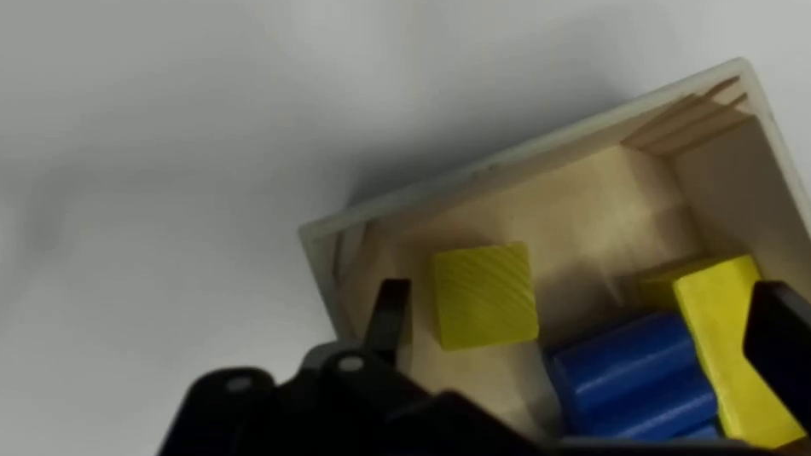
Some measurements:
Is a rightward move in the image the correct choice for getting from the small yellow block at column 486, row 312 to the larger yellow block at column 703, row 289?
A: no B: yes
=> B
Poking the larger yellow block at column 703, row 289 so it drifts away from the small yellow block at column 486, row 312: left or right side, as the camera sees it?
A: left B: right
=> A
